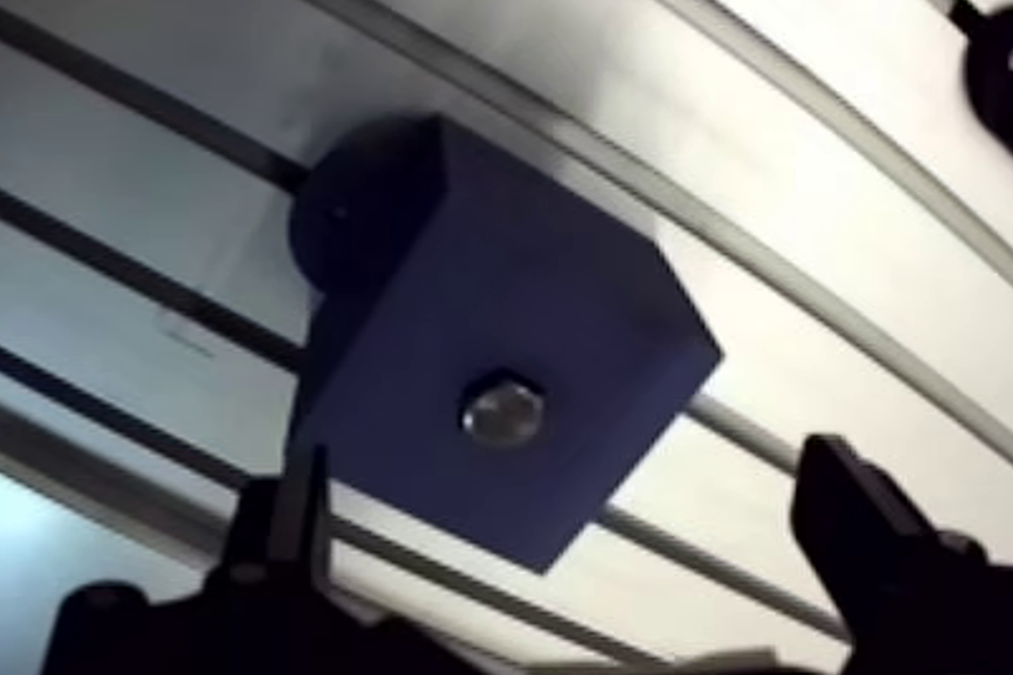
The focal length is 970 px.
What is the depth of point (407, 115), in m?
0.26
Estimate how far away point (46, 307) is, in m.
0.29
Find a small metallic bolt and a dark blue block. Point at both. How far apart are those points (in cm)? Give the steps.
Small metallic bolt: pixel (506, 400), depth ≈ 21.5 cm
Dark blue block: pixel (488, 281), depth ≈ 20.5 cm
Difference across the image ≈ 2.6 cm
Depth difference = 21.5 − 20.5 = 1.0 cm
Total distance = √(difference across the image² + depth difference²) = √(2.6² + 1.0²) = 2.8 cm
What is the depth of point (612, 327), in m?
0.21
